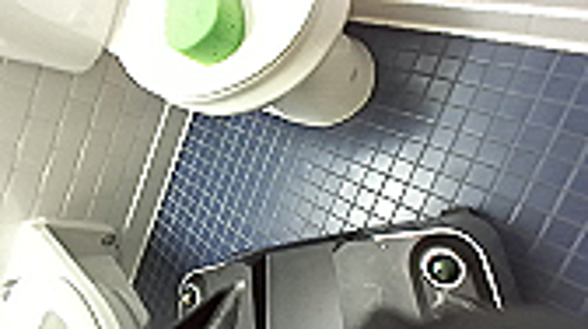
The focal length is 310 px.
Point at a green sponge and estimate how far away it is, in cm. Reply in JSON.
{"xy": [204, 22], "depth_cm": 42.2}
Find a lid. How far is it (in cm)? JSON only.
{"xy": [180, 78], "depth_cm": 53.9}
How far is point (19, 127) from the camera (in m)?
0.827
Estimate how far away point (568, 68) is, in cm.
62.3
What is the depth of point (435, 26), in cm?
76.0
